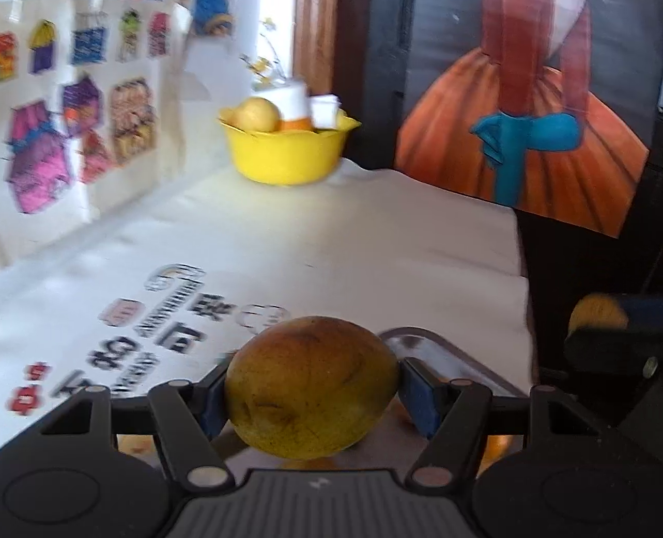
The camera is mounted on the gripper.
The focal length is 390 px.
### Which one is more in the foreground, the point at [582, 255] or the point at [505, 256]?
the point at [505, 256]

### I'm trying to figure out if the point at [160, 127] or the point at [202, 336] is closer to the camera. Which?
the point at [202, 336]

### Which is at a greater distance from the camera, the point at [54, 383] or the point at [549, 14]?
the point at [549, 14]

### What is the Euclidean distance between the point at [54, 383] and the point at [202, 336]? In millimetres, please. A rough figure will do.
134 mm

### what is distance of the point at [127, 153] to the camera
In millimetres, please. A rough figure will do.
411 mm

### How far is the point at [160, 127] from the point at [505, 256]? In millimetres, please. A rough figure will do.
488 mm

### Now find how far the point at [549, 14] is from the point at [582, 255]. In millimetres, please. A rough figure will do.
587 mm

